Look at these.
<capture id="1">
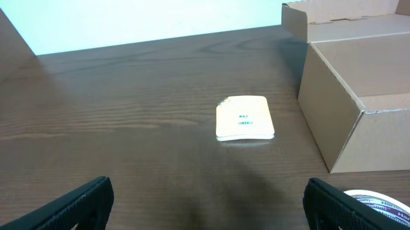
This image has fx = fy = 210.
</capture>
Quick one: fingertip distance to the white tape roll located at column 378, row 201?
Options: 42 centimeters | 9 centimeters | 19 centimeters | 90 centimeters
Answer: 19 centimeters
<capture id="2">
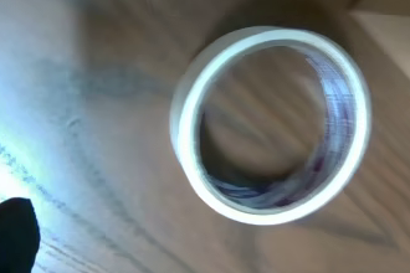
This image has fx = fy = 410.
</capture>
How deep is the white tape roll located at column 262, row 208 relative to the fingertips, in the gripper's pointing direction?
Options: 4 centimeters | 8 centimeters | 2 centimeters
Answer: 8 centimeters
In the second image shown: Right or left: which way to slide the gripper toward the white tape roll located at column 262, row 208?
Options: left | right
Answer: right
